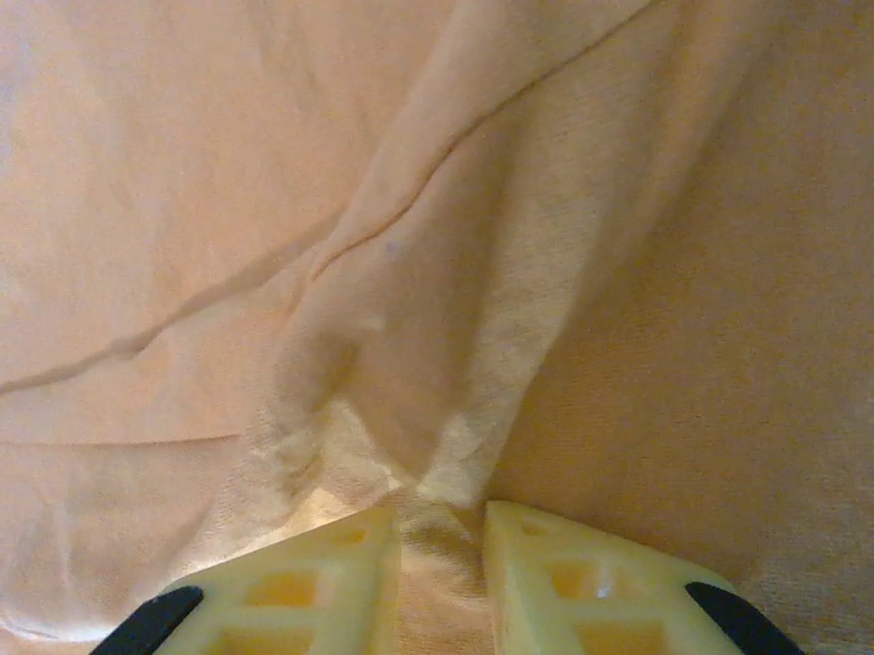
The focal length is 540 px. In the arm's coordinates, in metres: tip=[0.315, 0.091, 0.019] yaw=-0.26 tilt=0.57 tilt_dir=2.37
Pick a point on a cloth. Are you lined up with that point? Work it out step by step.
Cloth: at (429, 259)
Where the gripper would land: (444, 529)
Error right in the picture ≈ -0.001 m
Error up in the picture ≈ 0.046 m
Picture right, in the arm's axes = (cos(yaw), sin(yaw)) = (cos(-0.26), sin(-0.26)) = (0.966, -0.257)
Picture up, in the arm's axes = (-sin(yaw), cos(yaw)) = (0.257, 0.966)
Move = error right × picture right + error up × picture up = -0.001 × (0.966, -0.257) + 0.046 × (0.257, 0.966) = (0.011, 0.045) m
Goal = tip + move = (0.315, 0.091) + (0.011, 0.045) = (0.326, 0.136) m
Length of the move = √(0.011² + 0.045²) = 0.046 m
Lined up (within 0.02 m)? 0.046 ≥ 0.02, so no
